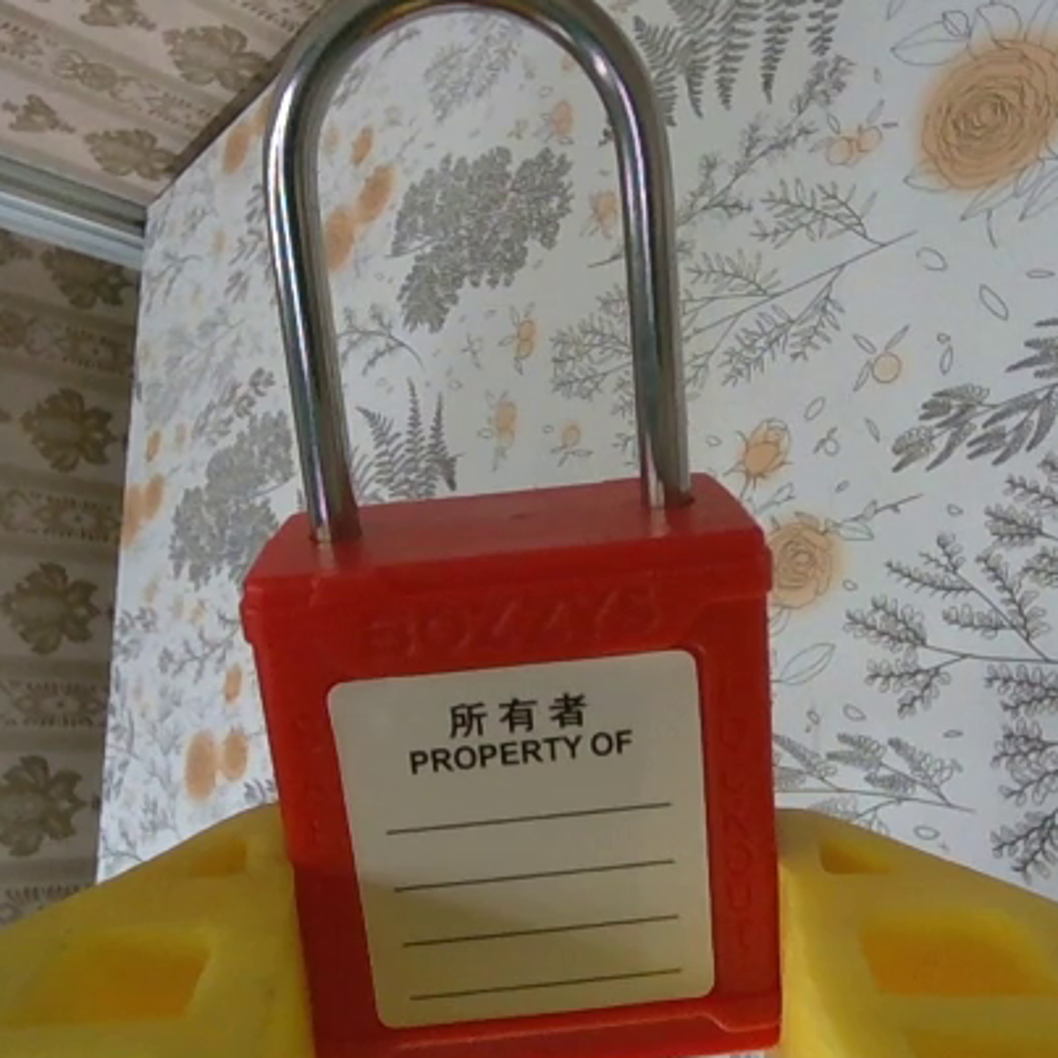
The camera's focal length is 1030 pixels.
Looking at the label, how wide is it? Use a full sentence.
From the image, the width of the label is estimated at 1.1 in.
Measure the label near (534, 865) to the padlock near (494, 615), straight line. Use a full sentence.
The segment joining the label and the padlock has a length of 0.9 in.
